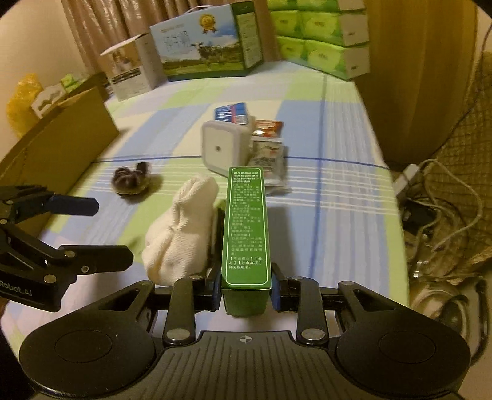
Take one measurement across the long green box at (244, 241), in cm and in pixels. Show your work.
Real span ≈ 2.8 cm
Edge pixels: (223, 242), (269, 241)
Span in pixels = √((269 - 223)² + (242 - 241)²) = 46 px
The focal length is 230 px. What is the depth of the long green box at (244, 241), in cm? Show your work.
Distance from the camera = focal length × real span / span in pixels = 230 × 2.8 / 46 = 14.0 cm
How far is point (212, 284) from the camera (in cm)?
10.3
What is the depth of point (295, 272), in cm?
19.6
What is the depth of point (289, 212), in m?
0.239
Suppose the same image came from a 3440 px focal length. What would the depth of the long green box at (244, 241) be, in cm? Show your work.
Distance from the camera = focal length × real span / span in pixels = 3440 × 2.8 / 46 = 209.4 cm
